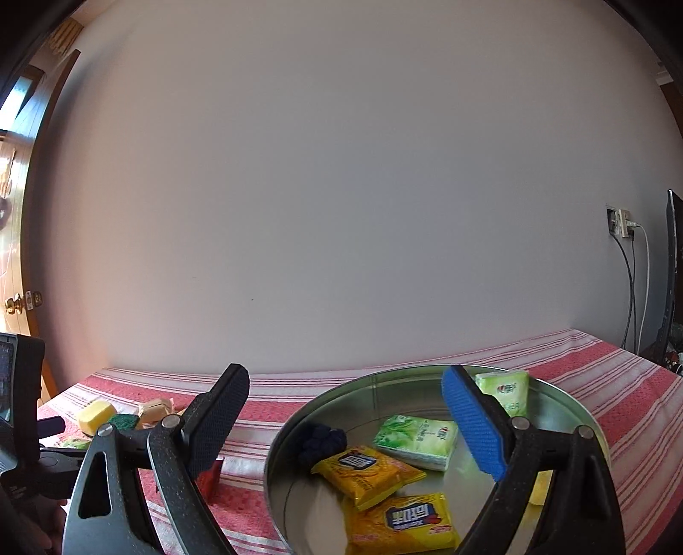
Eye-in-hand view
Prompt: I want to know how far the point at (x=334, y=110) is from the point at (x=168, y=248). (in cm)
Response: 39.9 centimeters

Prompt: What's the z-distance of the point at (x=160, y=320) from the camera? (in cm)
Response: 44.7 centimeters

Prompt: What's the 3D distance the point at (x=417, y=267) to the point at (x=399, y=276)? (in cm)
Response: 3.4 centimeters

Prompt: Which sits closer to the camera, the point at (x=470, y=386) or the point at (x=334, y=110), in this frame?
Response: The point at (x=470, y=386)

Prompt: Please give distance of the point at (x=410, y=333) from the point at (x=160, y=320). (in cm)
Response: 49.4 centimeters

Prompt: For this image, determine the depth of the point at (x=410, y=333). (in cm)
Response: 44.9 centimeters

